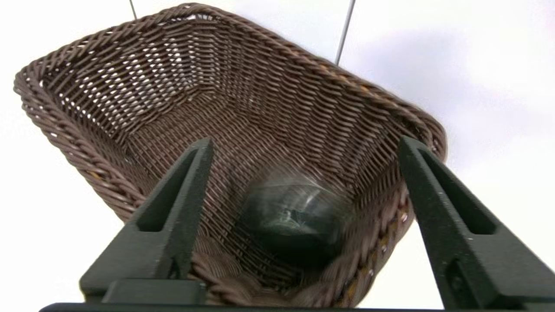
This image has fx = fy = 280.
The actual distance between the spot at pixel (93, 14) and the spot at pixel (53, 212) is close to 0.343 meters.
The actual distance between the spot at pixel (50, 16) and the spot at pixel (394, 54) is close to 0.470 meters.
The actual distance between the spot at pixel (410, 292) and the spot at pixel (542, 230) is close to 0.111 meters.
The spot at pixel (93, 14) has a depth from the camera of 0.436 meters.
